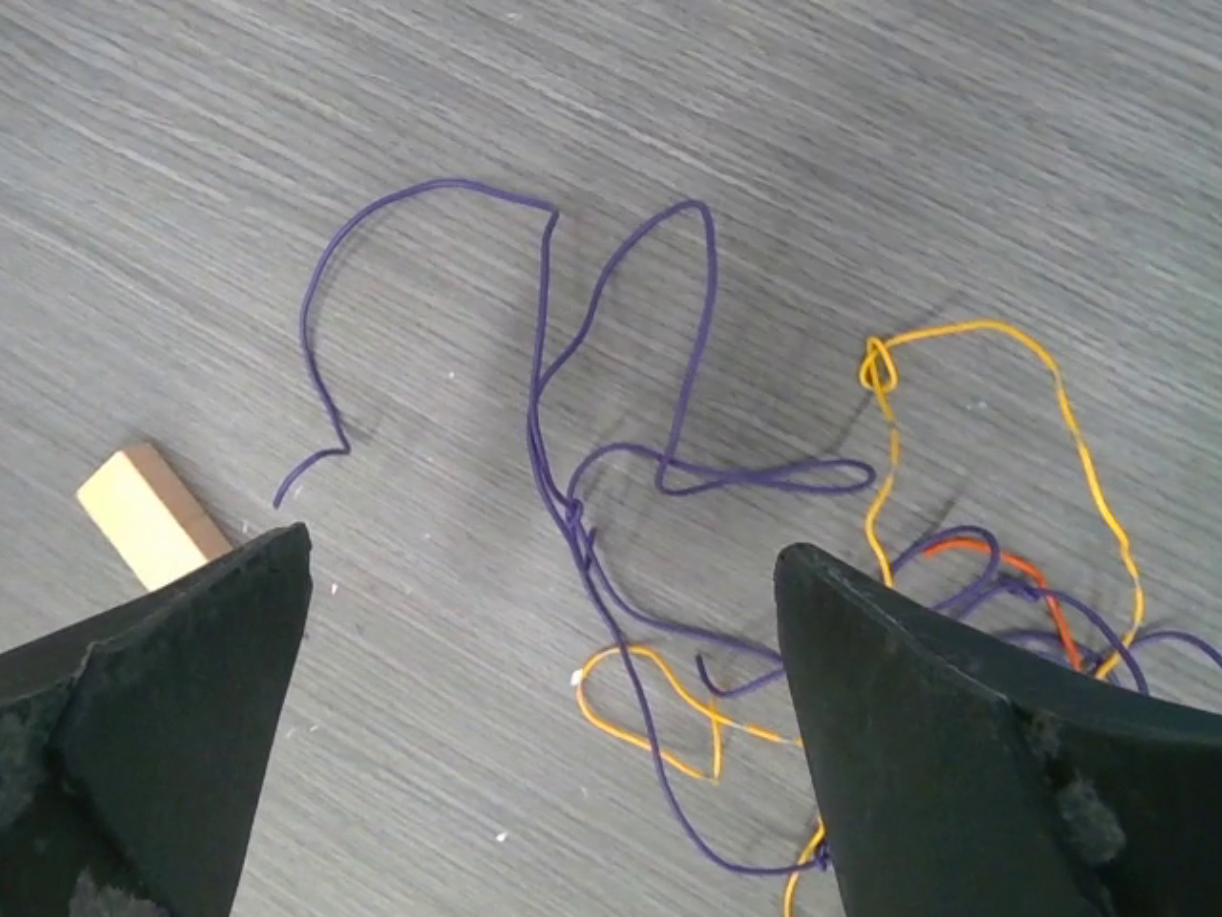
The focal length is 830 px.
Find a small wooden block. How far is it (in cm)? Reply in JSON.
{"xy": [142, 507], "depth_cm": 25.3}
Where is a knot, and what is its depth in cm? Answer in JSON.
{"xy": [879, 363], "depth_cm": 21.2}
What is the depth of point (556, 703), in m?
0.249
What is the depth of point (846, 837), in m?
0.115
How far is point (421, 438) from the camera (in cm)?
24.4
